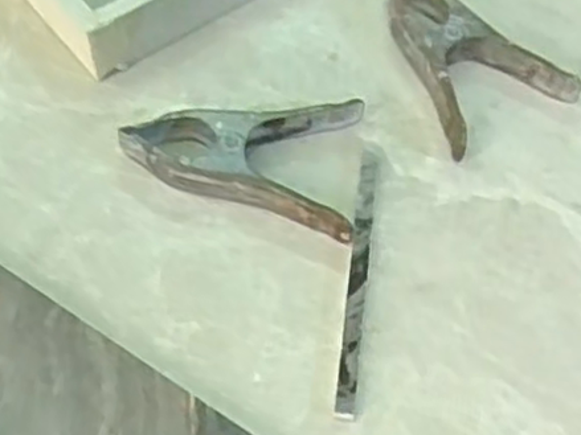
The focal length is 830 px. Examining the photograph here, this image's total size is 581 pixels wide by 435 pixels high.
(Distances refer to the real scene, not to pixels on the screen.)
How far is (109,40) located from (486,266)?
0.996 ft

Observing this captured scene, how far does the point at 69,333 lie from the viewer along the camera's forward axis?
50.1 centimetres

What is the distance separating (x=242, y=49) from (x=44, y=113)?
15.6cm

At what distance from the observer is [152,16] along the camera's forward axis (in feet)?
1.990

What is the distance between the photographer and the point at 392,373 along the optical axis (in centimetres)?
50.3

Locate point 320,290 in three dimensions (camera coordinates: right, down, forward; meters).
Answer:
(0.019, 0.046, 0.531)

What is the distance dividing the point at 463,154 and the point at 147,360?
10.18 inches

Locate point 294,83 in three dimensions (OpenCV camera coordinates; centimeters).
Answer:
(0.3, -9.9, 62.1)

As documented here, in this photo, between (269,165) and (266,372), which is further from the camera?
(269,165)

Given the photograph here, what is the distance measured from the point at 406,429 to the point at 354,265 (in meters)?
0.109

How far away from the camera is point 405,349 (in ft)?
1.678

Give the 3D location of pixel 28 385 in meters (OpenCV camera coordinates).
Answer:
(-0.153, 0.098, 0.481)

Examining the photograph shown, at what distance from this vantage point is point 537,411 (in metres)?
0.493

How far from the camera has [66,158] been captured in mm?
572

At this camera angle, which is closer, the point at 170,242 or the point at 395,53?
the point at 170,242

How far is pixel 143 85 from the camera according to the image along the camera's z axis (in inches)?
24.22

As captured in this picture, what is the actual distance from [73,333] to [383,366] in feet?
0.620

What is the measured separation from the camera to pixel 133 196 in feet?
1.840

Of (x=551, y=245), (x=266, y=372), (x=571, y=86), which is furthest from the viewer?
(x=571, y=86)

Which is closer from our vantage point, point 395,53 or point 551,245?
point 551,245

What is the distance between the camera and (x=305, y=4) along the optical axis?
66.6 centimetres

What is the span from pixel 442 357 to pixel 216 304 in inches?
5.66

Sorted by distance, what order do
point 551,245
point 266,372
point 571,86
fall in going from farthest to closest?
point 571,86, point 551,245, point 266,372
